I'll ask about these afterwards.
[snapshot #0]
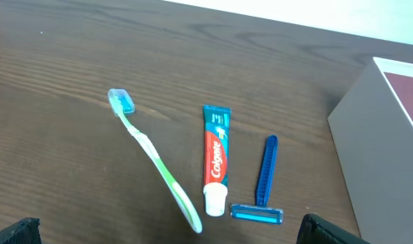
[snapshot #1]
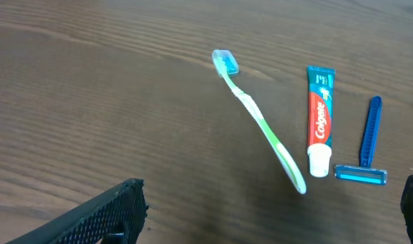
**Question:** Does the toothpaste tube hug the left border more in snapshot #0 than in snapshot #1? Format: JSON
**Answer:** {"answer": "yes"}

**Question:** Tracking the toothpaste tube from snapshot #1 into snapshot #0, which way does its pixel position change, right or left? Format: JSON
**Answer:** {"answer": "left"}

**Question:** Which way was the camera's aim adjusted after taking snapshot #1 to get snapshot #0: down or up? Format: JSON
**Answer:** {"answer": "up"}

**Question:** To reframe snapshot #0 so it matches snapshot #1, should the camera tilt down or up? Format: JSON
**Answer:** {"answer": "down"}

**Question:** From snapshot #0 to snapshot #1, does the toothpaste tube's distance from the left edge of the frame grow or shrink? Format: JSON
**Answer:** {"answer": "grow"}

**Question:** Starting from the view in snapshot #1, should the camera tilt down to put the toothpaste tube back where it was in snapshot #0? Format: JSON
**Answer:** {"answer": "no"}

